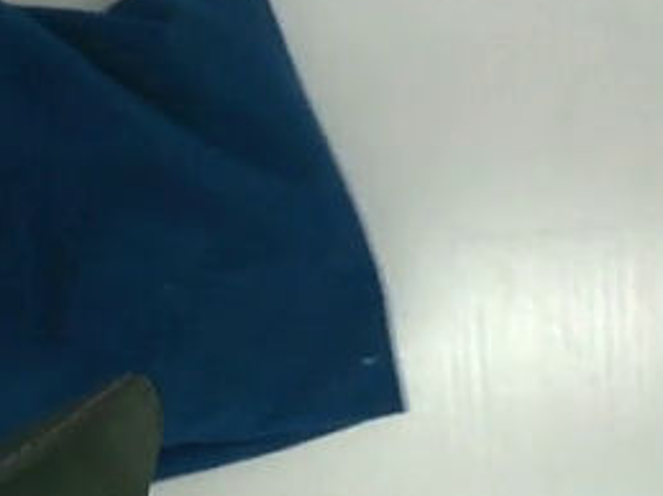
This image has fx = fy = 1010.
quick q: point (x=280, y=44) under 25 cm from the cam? no
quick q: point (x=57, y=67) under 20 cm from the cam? no
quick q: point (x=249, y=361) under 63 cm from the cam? yes
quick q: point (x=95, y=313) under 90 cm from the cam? yes
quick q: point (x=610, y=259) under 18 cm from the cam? no
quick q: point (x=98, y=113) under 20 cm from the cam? no
